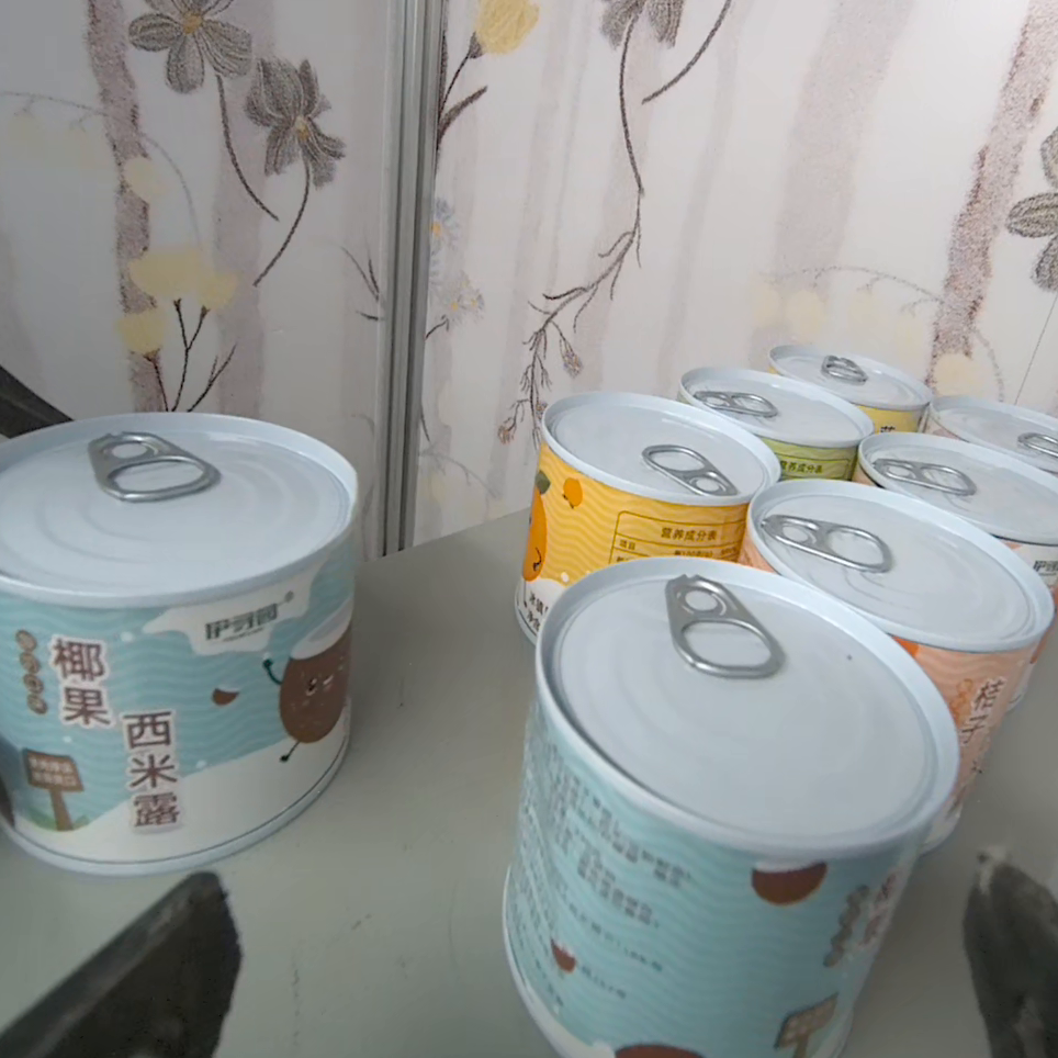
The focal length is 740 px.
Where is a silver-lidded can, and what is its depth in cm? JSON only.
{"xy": [144, 542], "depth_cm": 13.5}
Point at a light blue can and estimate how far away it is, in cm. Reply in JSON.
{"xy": [743, 749], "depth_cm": 12.1}
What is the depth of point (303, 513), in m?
0.152
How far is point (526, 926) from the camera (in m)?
0.138
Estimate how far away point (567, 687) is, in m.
0.128
